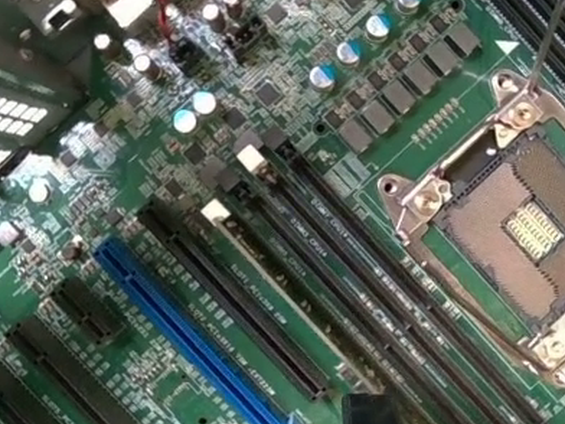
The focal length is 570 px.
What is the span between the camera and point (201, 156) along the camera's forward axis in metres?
0.205

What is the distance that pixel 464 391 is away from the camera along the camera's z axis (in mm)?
199

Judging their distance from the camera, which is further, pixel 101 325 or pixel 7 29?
pixel 101 325

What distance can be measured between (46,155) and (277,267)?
0.092m

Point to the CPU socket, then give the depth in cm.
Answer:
[536, 231], 20.0 cm

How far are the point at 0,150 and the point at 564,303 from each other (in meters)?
0.202

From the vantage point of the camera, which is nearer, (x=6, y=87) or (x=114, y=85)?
(x=6, y=87)

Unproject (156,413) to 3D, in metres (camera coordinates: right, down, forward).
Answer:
(-0.045, 0.073, 0.209)

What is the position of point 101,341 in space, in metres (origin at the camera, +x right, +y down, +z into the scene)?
(-0.062, 0.044, 0.201)

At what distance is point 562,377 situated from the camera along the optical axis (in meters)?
0.188

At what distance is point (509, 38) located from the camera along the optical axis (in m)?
0.199

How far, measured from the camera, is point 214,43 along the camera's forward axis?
20.4 cm

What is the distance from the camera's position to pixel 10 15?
0.567ft

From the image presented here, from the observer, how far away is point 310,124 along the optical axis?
0.203 metres

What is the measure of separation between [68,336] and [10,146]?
0.228 ft

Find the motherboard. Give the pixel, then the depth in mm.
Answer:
(345, 136), 197 mm

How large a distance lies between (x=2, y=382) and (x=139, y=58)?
121mm

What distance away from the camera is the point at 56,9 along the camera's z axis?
0.587ft
